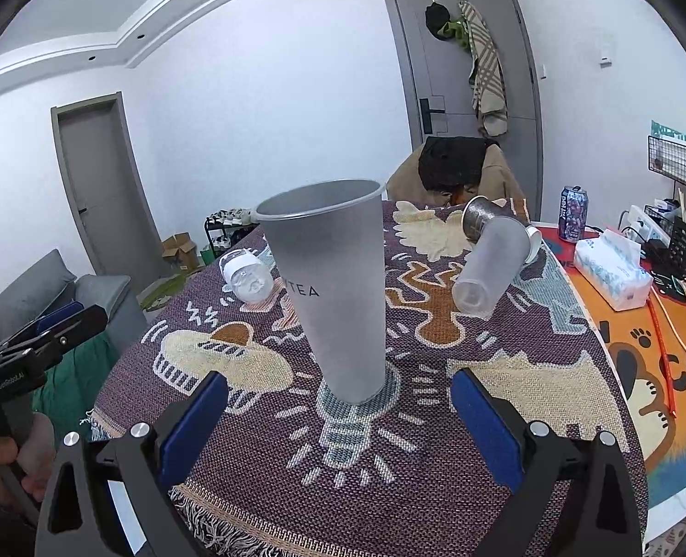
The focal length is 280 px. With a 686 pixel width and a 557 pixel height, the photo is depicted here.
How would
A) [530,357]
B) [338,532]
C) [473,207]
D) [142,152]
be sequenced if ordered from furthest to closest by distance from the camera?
[142,152], [473,207], [530,357], [338,532]

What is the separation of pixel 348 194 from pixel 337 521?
0.804ft

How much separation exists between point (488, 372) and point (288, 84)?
2038 mm

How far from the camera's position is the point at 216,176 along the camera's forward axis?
82.25 inches

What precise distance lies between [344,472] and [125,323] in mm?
1634

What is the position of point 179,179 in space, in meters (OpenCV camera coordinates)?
(-1.501, -0.929, 2.179)

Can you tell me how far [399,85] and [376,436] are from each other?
6.124ft

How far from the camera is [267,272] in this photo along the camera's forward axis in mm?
423

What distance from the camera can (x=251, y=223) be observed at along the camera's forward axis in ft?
6.682

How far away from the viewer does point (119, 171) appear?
6.339ft

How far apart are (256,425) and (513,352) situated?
27.4cm

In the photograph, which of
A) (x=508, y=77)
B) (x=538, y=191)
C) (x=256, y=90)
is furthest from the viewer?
(x=256, y=90)

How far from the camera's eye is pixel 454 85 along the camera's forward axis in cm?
134.5

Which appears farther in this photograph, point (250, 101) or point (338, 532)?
point (250, 101)

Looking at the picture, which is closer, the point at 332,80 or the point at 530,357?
the point at 530,357

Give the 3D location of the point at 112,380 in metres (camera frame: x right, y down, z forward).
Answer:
(-0.340, 0.148, 0.292)

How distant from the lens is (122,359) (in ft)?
1.060

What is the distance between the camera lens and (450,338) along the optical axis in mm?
297

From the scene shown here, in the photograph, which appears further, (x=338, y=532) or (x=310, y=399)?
(x=310, y=399)

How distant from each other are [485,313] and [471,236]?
216 mm

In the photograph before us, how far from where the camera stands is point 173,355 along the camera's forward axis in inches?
13.16

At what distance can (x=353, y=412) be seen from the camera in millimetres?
237

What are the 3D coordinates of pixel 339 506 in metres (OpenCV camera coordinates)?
(-0.002, 0.168, 0.158)
